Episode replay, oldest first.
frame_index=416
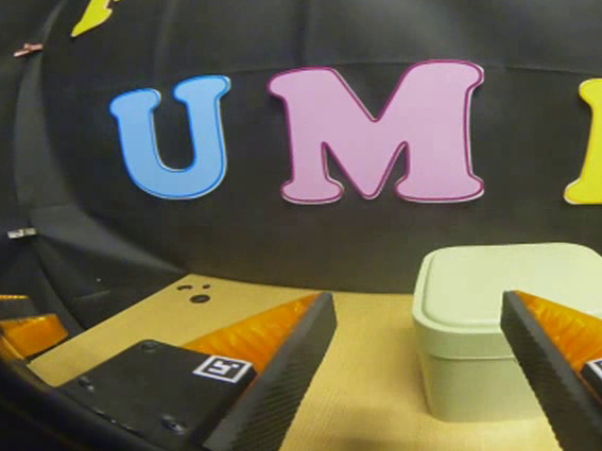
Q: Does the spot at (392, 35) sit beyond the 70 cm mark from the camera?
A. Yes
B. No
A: B
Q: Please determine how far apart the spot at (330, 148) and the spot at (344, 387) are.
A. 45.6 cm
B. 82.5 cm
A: A
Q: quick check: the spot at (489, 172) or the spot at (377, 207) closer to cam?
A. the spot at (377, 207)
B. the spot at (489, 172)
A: B
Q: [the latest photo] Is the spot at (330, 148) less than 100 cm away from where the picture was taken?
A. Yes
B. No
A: A
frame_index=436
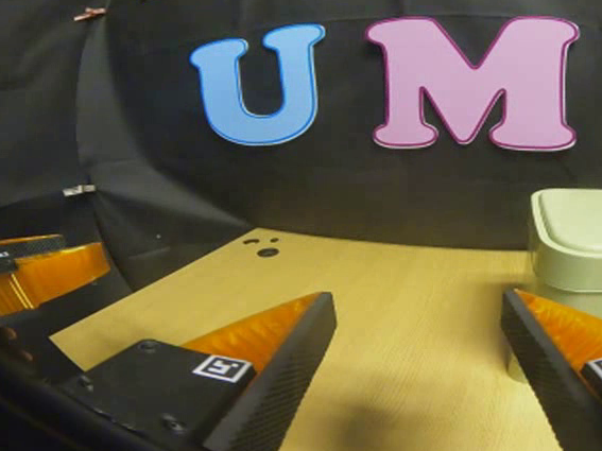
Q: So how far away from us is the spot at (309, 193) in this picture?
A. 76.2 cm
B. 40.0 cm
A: A
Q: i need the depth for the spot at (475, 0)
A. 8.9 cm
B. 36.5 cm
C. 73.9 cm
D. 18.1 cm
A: B
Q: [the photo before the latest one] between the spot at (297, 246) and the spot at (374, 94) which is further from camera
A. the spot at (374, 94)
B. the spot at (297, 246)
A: B
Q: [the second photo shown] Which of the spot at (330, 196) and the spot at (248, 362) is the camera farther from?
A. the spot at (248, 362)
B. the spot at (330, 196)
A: B
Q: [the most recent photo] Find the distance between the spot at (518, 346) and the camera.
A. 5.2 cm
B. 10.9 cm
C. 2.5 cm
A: B
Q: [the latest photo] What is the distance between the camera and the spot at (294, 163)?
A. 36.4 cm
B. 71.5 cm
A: B
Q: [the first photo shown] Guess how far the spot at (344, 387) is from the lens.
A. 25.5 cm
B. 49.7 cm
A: B
